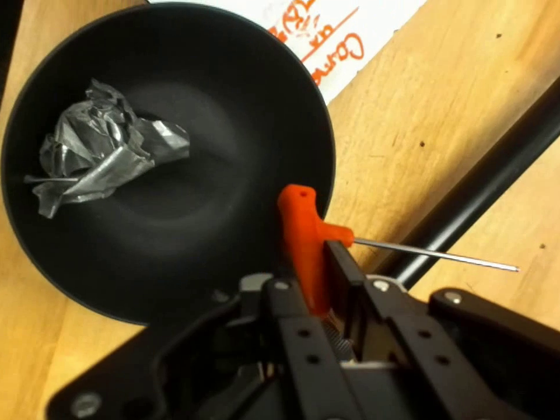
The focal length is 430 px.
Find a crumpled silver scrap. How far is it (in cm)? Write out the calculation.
Location: (98, 149)
Opposite edges: (77, 102), (119, 186)
Apparent size = √((119 - 77)² + (186 - 102)²) = 94 px
True size ≈ 5.2 cm
Distance from the camera = focal length · true size / apparent size = 430 · 5.2 / 94 = 23.8 cm
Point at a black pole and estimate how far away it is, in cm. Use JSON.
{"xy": [502, 166], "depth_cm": 30.5}
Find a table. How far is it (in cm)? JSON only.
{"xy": [6, 338], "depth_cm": 29.7}
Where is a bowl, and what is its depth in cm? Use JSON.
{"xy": [204, 181], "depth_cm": 28.9}
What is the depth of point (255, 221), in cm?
28.8
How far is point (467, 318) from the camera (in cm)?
11.2
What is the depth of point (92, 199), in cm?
24.1
